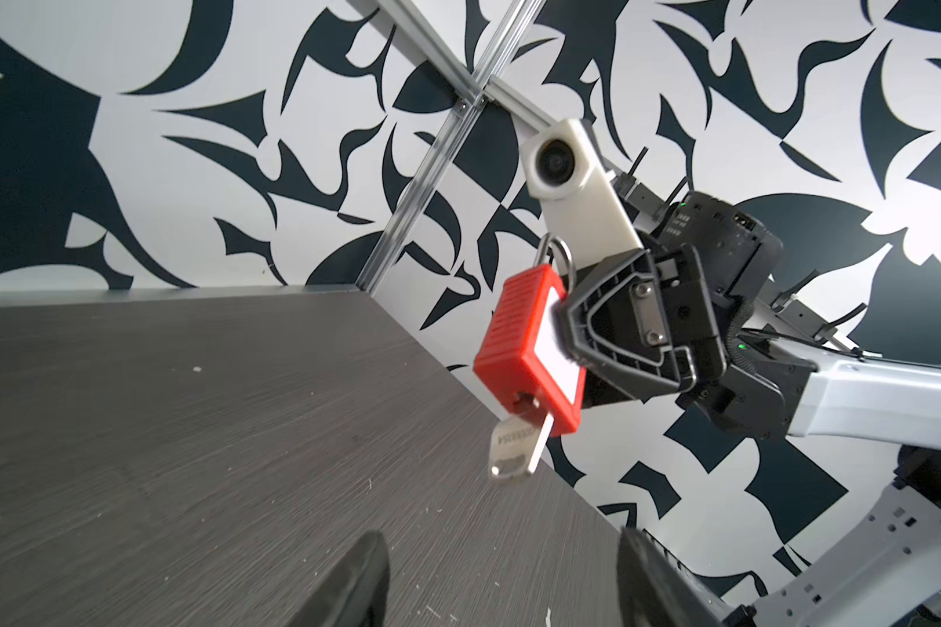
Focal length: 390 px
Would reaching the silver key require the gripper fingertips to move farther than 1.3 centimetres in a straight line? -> Yes.
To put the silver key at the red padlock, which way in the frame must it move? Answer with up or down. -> Up.
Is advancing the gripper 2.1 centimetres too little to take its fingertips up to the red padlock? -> Yes.
